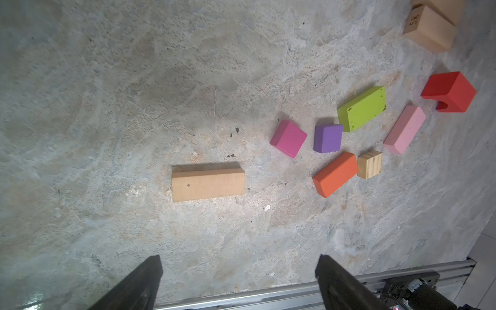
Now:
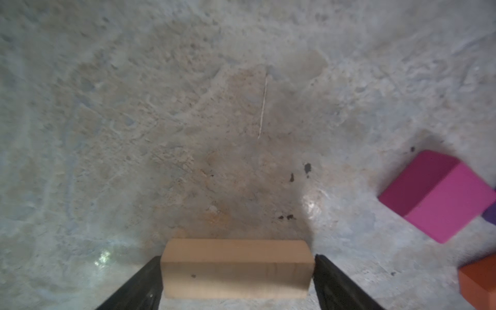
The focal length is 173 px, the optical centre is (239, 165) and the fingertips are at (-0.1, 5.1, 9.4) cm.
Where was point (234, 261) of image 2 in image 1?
[208, 175]
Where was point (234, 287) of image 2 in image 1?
[209, 190]
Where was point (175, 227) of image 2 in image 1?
[175, 166]
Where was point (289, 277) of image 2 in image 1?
[234, 182]
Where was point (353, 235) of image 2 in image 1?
[263, 163]
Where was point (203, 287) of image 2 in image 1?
[193, 191]
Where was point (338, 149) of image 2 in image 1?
[248, 120]
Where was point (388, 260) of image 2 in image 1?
[281, 176]
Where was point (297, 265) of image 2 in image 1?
[237, 175]
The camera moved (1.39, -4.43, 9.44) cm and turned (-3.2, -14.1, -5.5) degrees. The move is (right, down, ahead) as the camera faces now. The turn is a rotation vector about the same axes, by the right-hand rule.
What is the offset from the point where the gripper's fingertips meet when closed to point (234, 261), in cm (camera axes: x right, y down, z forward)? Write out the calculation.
Same point in image 1: (208, 175)
Lens distortion: small
With the camera's turn undone = (208, 175) rotated by (3.2, 14.1, 5.5) degrees = (251, 164)
Shift in y = 164 − 261 = -97 px
Pixels from centre = 164 − 165 = -1 px
Depth = (focal length × move down − pixels from centre × move ahead) / shift = (173 × (-4.43) − (-1) × 9.44) / (-97) = (-766.39 − (-9.44)) / (-97) = -756.95 / (-97) = 7.8 cm
Right of the camera ≈ -0.2 cm
Down from the camera ≈ 4.0 cm
Offset = (right, down, depth) − fingertips = (-0.2, 4.0, 7.8) − (-0.1, 5.1, 9.4) = (-0.1, -1.1, -1.6) cm
Would the fingertips close on that exact spot? maybe
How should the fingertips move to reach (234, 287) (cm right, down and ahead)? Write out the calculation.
Same point in image 1: (209, 190)
Lens distortion: small
With the camera's turn undone = (209, 190) rotated by (3.2, 14.1, 5.5) degrees = (250, 179)
Shift in y = 179 − 287 = -108 px
Pixels from centre = 179 − 165 = 14 px
Depth = (focal length × move down − pixels from centre × move ahead) / shift = (173 × (-4.43) − 14 × 9.44) / (-108) = (-766.39 − 132.16) / (-108) = -898.55 / (-108) = 8.3 cm
Right of the camera ≈ -0.2 cm
Down from the camera ≈ 5.4 cm
Offset = (right, down, depth) − fingertips = (-0.2, 5.4, 8.3) − (-0.1, 5.1, 9.4) = (-0.1, 0.3, -1.1) cm
Would the fingertips close on that exact spot? yes
